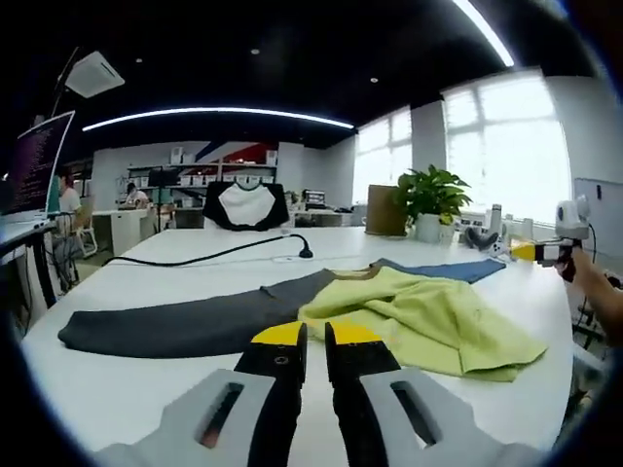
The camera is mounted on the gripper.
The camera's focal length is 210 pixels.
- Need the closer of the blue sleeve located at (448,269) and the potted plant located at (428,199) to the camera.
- the blue sleeve
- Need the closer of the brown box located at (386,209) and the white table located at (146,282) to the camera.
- the white table
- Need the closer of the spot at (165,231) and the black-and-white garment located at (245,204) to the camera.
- the spot at (165,231)
